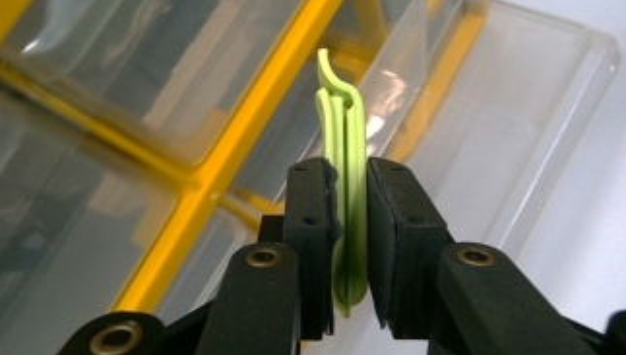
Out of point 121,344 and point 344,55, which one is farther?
point 344,55

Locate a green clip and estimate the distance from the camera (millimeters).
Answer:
[347, 202], 102 millimeters

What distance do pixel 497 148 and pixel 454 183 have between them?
0.148 ft

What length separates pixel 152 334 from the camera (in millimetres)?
60

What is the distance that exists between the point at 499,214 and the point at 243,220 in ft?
0.758

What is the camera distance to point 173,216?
0.505 ft

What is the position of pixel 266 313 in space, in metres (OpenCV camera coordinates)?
(-0.007, 0.020, 0.061)

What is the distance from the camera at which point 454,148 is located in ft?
1.157

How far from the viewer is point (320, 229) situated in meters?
0.079

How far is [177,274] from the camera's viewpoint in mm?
161

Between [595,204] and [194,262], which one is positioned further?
[595,204]

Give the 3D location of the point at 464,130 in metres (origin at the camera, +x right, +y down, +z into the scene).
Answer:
(0.128, -0.039, 0.355)

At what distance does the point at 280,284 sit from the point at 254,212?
0.102 m

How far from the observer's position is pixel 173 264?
0.506ft

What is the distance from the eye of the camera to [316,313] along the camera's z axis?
0.267ft

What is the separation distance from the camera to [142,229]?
0.155 m

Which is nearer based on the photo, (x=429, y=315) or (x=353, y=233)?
(x=429, y=315)

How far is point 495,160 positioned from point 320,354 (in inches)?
8.26
